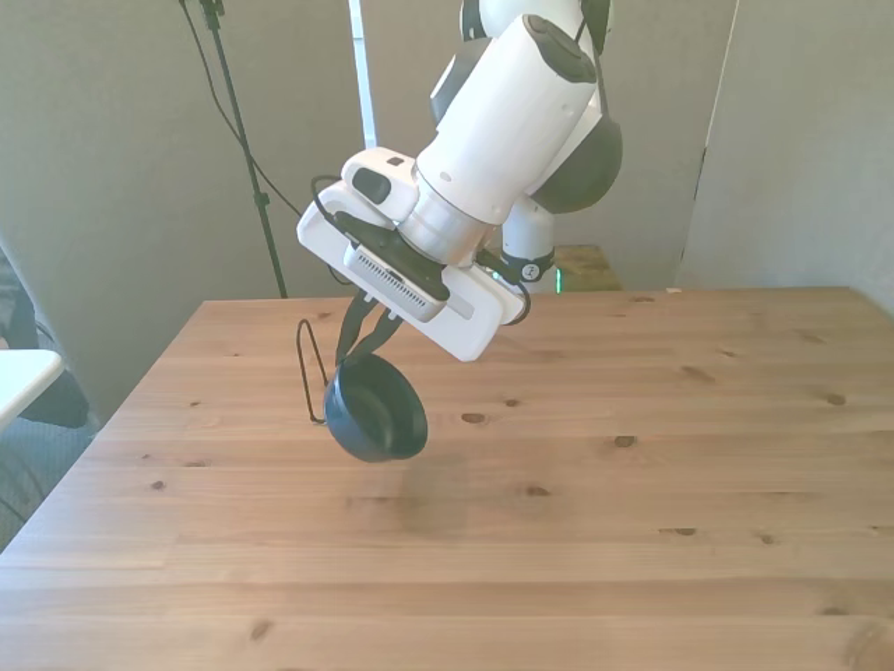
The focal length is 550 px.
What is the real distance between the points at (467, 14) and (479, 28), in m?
0.028
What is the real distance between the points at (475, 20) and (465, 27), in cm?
2.6
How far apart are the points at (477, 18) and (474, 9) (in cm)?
1.2
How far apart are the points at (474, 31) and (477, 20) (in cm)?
1.9
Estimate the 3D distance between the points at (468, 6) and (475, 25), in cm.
2.7
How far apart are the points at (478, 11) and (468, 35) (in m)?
0.040
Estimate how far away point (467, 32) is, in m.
0.783
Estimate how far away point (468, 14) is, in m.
0.762
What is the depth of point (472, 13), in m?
0.754
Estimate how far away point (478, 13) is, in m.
0.749
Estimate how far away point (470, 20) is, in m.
0.764
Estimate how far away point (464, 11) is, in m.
0.776
